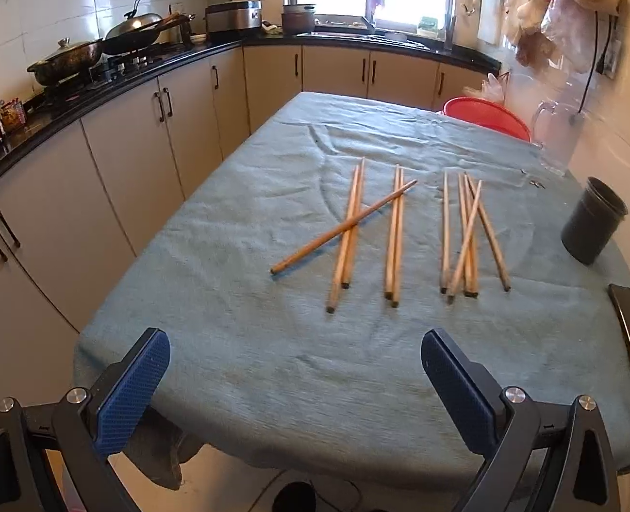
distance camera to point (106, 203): 32.0 inches
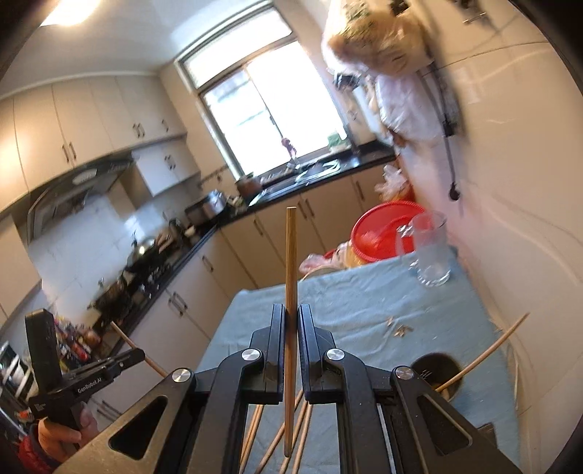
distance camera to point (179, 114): 70.9 inches
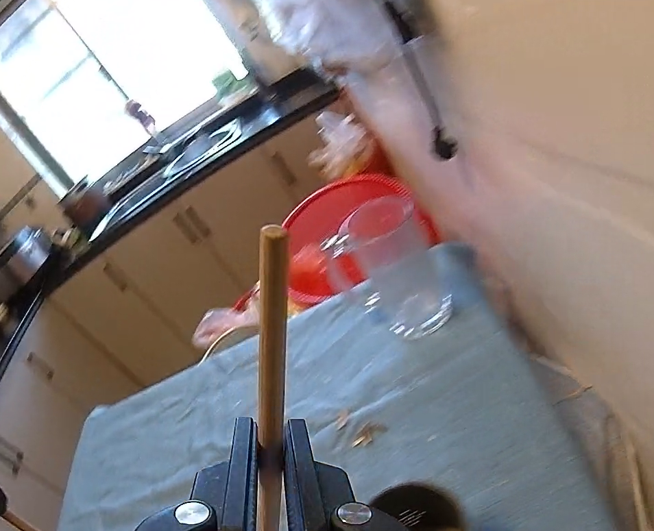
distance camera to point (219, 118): 72.3 inches
